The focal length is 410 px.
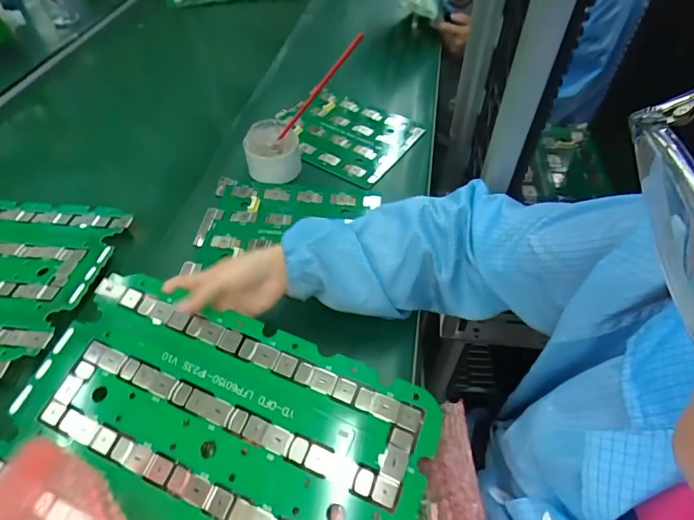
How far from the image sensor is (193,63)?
1.276 metres

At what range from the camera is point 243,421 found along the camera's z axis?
14.70 inches

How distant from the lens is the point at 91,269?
1.703 feet

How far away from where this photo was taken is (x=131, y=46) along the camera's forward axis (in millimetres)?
1246

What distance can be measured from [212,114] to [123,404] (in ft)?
4.309

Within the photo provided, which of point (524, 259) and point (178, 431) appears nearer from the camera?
point (524, 259)

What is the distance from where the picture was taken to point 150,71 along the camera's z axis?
1328 mm

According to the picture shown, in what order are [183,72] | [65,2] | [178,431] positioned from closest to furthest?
[178,431] < [65,2] < [183,72]

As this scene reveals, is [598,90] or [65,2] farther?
[65,2]

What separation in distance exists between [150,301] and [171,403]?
4.47 inches

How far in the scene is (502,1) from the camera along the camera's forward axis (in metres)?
0.554

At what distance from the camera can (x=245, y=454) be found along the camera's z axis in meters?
0.360

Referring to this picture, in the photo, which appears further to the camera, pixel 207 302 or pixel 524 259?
pixel 207 302

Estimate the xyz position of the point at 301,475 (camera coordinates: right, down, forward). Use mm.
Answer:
(-39, 184, 349)

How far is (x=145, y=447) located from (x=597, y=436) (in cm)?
35.7

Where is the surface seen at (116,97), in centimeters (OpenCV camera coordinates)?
(-80.6, -56.8, 140.7)

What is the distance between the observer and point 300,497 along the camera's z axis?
34.2 centimetres

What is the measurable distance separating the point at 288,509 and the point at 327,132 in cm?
59.0

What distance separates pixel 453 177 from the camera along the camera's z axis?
2.802ft

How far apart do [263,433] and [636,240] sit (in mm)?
326

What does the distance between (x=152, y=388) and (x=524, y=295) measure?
35.4cm

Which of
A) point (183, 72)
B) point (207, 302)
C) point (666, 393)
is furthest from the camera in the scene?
point (183, 72)

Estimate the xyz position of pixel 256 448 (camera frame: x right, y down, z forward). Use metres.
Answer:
(-0.080, 0.167, 0.362)
